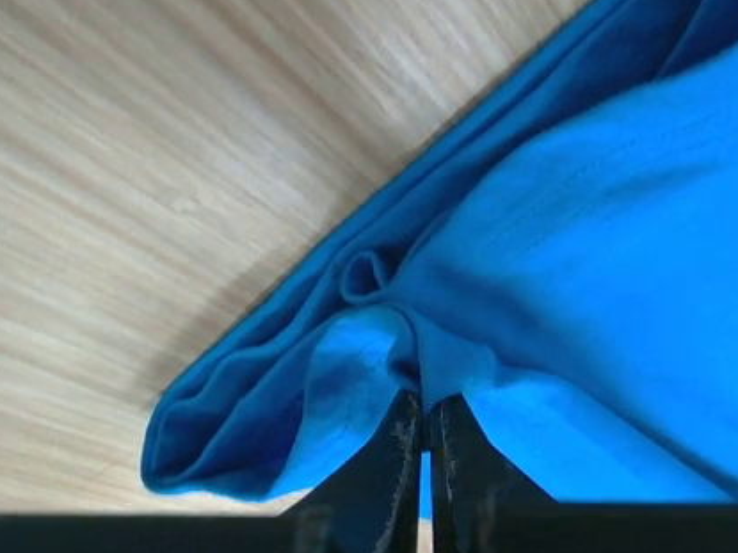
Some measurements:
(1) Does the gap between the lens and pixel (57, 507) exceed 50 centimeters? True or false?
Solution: false
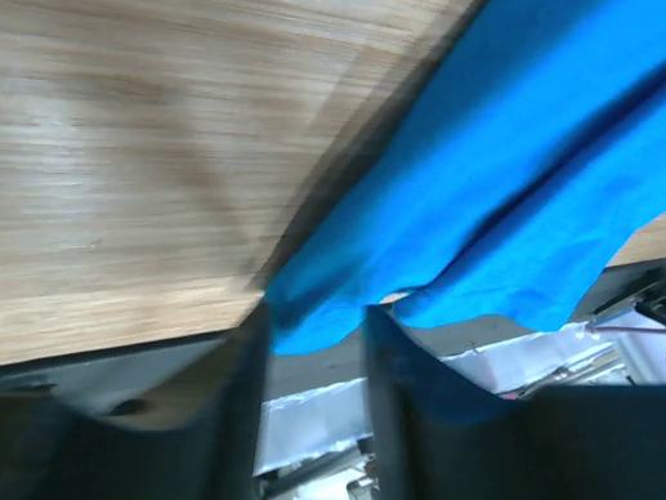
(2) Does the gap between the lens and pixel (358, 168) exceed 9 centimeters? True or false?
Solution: true
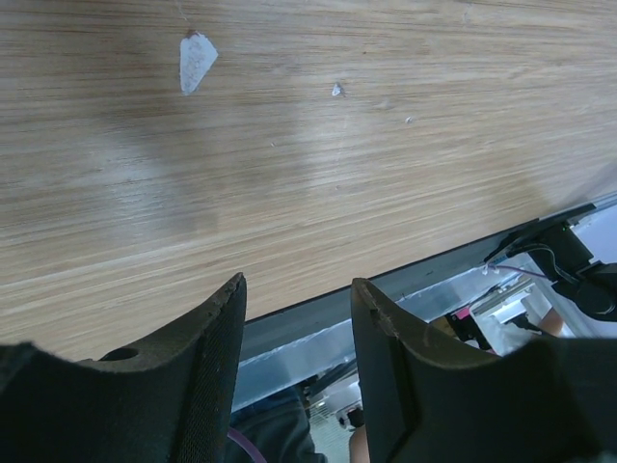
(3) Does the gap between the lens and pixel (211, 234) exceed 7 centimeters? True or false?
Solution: true
